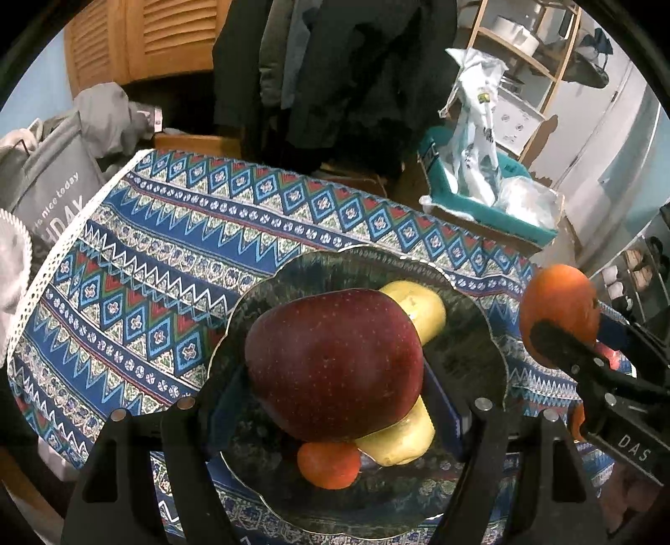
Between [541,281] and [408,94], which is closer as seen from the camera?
[541,281]

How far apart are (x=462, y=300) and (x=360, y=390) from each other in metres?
0.183

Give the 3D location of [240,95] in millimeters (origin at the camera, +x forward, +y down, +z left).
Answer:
(384, -369, 184)

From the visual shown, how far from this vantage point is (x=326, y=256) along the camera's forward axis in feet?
0.757

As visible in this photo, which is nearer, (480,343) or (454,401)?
(454,401)

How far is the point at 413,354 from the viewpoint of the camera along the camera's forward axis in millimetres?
87

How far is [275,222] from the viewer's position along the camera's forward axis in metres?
0.280

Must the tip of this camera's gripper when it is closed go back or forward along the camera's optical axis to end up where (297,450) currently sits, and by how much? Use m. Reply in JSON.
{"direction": "forward", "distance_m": 0.044}

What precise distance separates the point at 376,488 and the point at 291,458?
78mm

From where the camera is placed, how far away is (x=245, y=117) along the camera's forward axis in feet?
1.390

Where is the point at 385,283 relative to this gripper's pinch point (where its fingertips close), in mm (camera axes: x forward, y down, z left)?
(106, -34, -49)

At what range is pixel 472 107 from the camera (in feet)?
1.074

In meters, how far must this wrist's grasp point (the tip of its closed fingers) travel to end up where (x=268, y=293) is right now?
0.098

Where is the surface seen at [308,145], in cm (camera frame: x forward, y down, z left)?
(43.3, -25.8, 4.7)

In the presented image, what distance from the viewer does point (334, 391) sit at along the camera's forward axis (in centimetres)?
7.7

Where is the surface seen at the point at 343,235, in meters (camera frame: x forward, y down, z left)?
(0.286, -0.053, -0.012)

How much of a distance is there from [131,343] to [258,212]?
0.200m

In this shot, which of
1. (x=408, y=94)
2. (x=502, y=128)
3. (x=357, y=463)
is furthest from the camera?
(x=502, y=128)

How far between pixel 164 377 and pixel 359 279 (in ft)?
0.676

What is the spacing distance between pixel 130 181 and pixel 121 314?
19.5cm

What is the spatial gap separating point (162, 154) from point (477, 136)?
0.549 meters

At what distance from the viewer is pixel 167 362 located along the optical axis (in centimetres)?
19.2

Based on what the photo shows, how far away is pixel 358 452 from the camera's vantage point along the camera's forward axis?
152mm

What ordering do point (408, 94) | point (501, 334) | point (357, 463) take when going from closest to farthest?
point (357, 463) < point (501, 334) < point (408, 94)

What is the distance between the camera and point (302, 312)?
87mm

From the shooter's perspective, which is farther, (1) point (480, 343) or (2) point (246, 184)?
(2) point (246, 184)

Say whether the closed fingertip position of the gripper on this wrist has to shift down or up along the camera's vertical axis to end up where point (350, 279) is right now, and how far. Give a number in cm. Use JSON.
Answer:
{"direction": "up", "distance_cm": 3.8}
